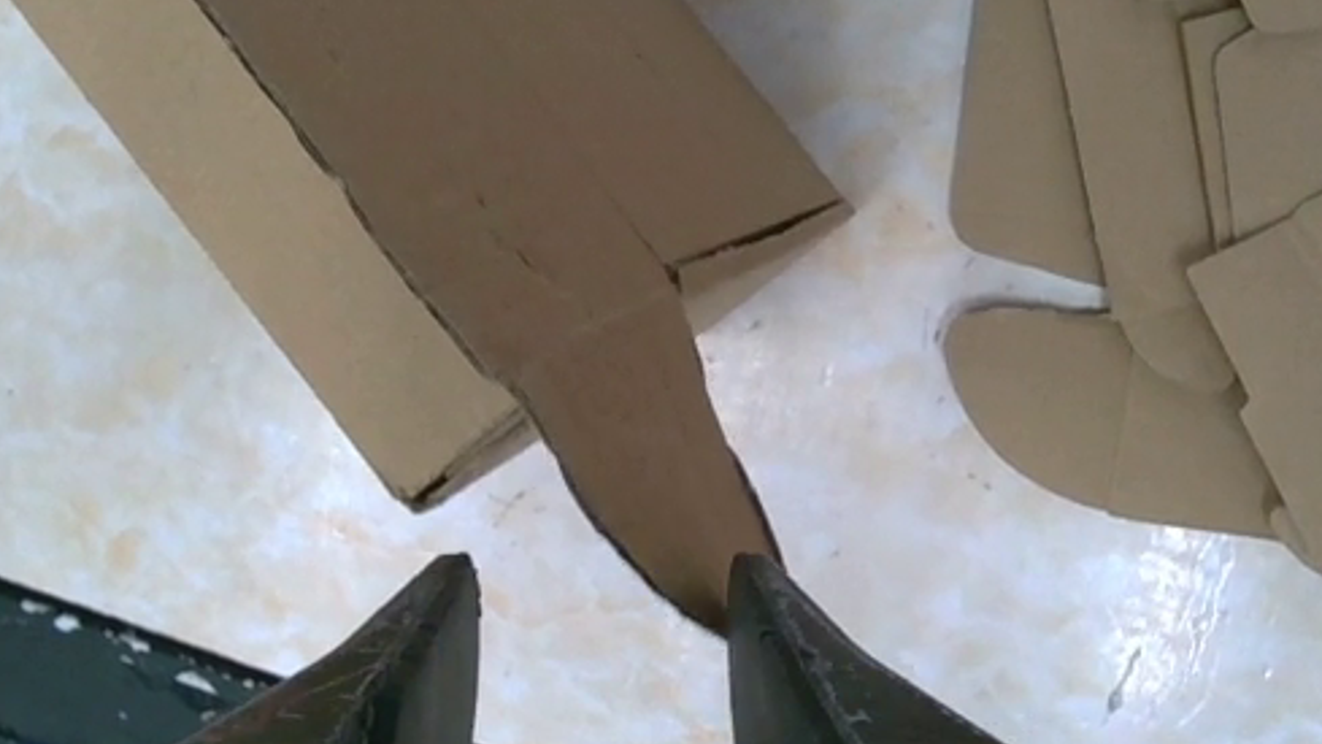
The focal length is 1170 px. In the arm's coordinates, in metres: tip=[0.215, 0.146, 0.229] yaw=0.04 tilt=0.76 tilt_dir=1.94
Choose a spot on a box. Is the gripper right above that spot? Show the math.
Box: at (390, 55)
Spot straight below the gripper: (824, 367)
Error right in the image ≈ -0.038 m
Error up in the image ≈ 0.068 m
Image right, in the arm's axes = (cos(yaw), sin(yaw)) = (cos(0.04), sin(0.04)) = (0.999, 0.040)
Image up, in the arm's axes = (-sin(yaw), cos(yaw)) = (-0.040, 0.999)
Move = error right × image right + error up × image up = -0.038 × (0.999, 0.040) + 0.068 × (-0.040, 0.999) = (-0.041, 0.066) m
Goal = tip + move = (0.215, 0.146) + (-0.041, 0.066) = (0.174, 0.212) m
Distance to move = √((-0.041)² + 0.066²) = 0.078 m
Lined up (within 0.02 m)? 0.078 ≥ 0.02, so no
